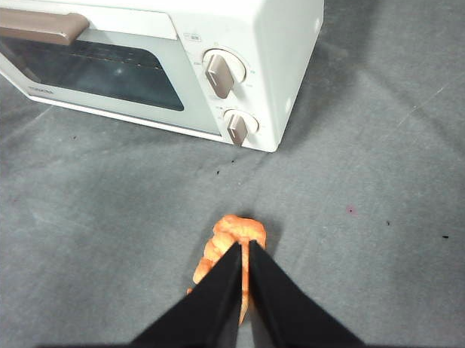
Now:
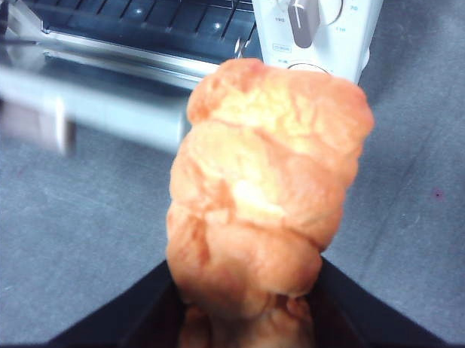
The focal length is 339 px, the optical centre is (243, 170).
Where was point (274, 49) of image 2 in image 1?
[211, 99]
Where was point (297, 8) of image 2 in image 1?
[210, 73]
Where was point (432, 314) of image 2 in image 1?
[344, 307]
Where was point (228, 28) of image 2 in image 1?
hidden
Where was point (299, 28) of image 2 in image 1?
[216, 85]
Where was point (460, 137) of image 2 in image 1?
[370, 165]
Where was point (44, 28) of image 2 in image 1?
[42, 83]
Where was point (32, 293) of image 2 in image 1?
[17, 301]
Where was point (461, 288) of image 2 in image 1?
[367, 285]
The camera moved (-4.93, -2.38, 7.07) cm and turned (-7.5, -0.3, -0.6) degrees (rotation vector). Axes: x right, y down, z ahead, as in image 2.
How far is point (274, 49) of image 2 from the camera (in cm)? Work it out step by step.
Same point in image 1: (211, 99)
Lens distortion: small
Corrected for the turn = (211, 99) rotated by (7.5, 0.3, 0.6) degrees = (213, 51)
Disparity in x = 213 - 274 = -61 px
Pixels from centre = 213 - 243 = -30 px
Depth = (focal length · move right - pixels from centre · move ahead) / disparity = (339 · (-4.93) - (-30) · 7.07) / (-61) = (-1671.27 - (-212.1)) / (-61) = -1459.17 / (-61) = 23.9 cm
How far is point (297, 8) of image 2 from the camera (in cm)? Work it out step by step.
Same point in image 1: (210, 73)
Lens distortion: small
Corrected for the turn = (210, 73) rotated by (7.5, 0.3, 0.6) degrees = (212, 23)
Disparity in x = 212 - 297 = -85 px
Pixels from centre = 212 - 243 = -31 px
Depth = (focal length · move right - pixels from centre · move ahead) / disparity = (339 · (-4.93) - (-31) · 7.07) / (-85) = (-1671.27 - (-219.17)) / (-85) = -1452.1 / (-85) = 17.1 cm
